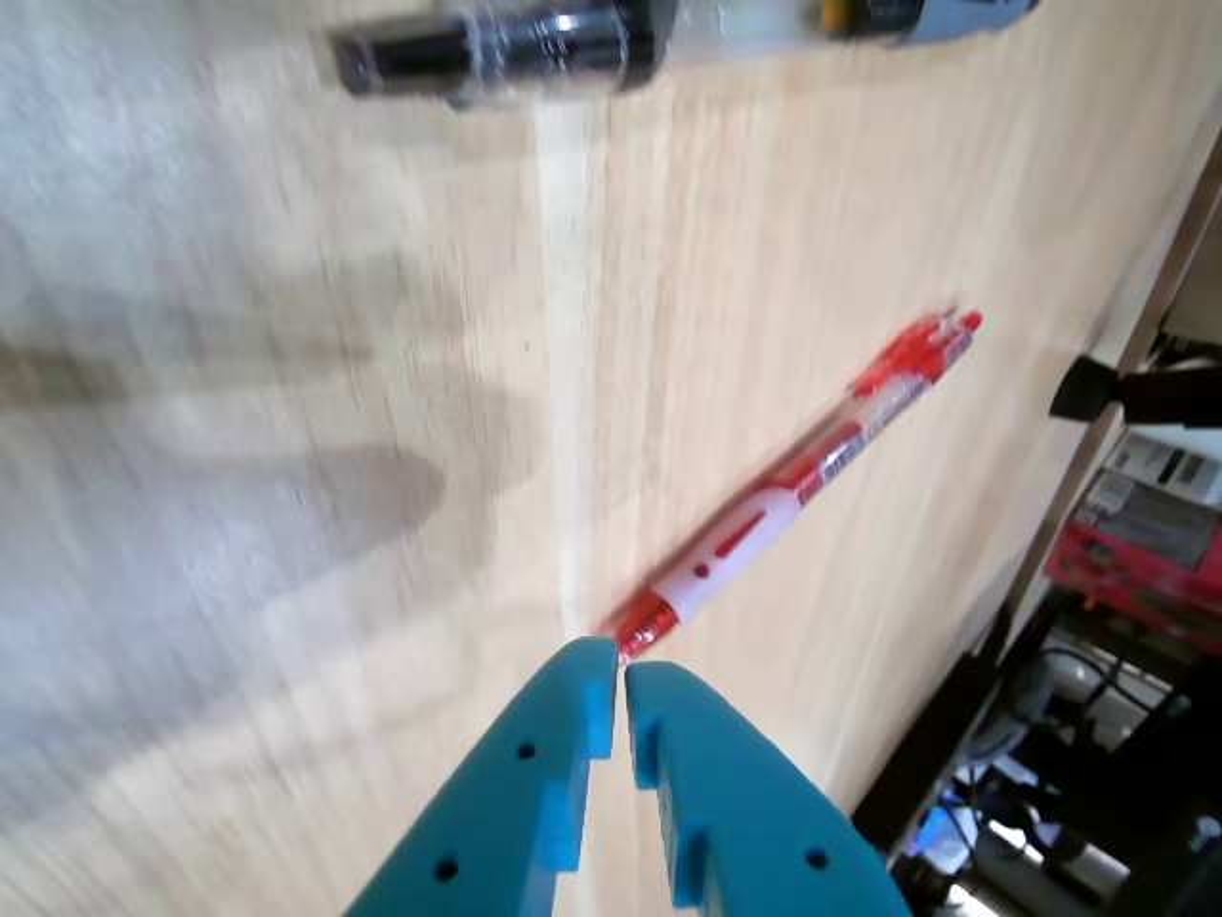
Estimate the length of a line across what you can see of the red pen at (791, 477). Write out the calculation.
Physical size ≈ 1.9 cm
Edge pixels: (777, 462), (811, 498)
Size in the image = √((811 - 777)² + (498 - 462)²) = 50 px
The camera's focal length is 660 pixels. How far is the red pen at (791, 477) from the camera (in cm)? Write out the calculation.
Distance from the camera = focal length · physical size / size in the image = 660 · 1.9 / 50 = 25.1 cm
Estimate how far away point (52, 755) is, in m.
0.12
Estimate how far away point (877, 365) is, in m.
0.26
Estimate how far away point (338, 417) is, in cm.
13.0
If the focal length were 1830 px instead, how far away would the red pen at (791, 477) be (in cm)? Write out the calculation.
Distance from the camera = focal length · physical size / size in the image = 1830 · 1.9 / 50 = 69.5 cm
